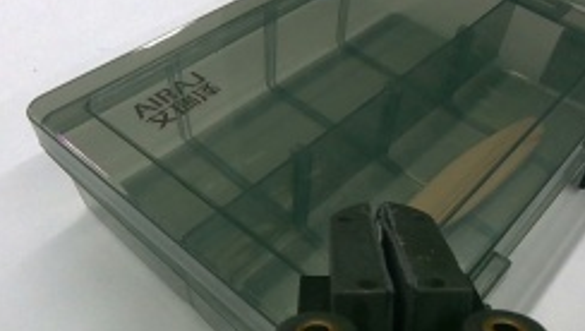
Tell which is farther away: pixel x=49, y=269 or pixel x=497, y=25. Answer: pixel x=497, y=25
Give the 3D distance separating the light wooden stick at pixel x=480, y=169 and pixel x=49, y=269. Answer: 16.6 cm
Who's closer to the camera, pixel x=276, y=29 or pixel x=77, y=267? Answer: pixel x=77, y=267
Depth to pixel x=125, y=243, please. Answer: 18.6 cm
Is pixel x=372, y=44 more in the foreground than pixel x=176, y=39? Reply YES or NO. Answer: NO
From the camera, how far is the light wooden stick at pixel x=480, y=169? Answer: 21.0 cm
